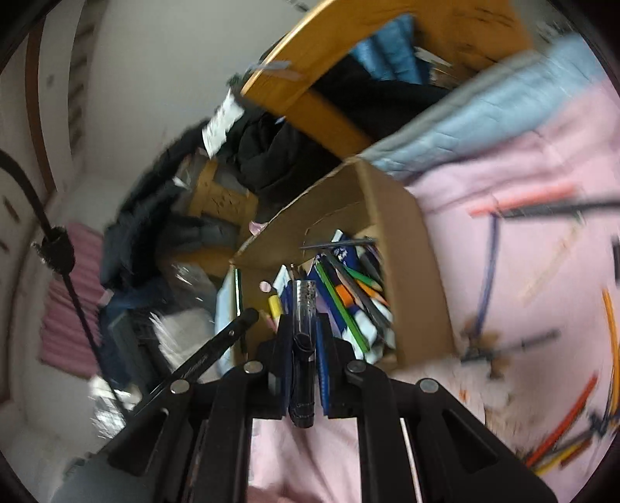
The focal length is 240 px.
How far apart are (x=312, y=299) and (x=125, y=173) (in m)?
3.47

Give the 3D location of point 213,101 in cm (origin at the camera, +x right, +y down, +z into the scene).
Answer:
(-79.0, -138.2, 165.9)

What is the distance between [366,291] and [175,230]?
53.9 cm

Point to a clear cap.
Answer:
(304,309)

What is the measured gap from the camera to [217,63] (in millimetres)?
1311

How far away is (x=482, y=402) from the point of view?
0.14 metres

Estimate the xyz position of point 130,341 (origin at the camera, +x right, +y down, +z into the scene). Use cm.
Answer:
(-16.5, 7.9, 17.3)

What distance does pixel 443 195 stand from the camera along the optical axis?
223mm

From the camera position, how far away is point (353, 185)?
23.6 centimetres

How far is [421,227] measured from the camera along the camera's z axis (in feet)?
0.75

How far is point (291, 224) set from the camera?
0.30 m

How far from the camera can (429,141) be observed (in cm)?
19.3

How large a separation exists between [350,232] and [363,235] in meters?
0.02

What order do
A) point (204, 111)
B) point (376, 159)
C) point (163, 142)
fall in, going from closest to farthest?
point (376, 159) → point (204, 111) → point (163, 142)

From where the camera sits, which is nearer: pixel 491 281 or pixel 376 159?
pixel 491 281

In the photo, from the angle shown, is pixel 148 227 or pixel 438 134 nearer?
pixel 438 134

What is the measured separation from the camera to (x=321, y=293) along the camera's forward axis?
0.30 metres

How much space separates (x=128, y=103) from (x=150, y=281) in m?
2.33
